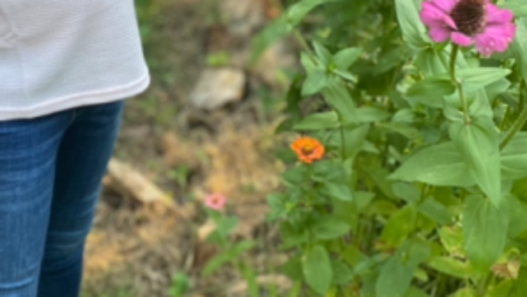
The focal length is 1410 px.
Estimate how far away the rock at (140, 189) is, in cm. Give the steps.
Edge pixels: (108, 166), (176, 210)
Physical span ≈ 14.2 cm
Apparent span = √((176 - 108)² + (210 - 166)²) = 81 px
Depth = focal length · physical span / apparent span = 1410 · 14.2 / 81 = 247.2 cm
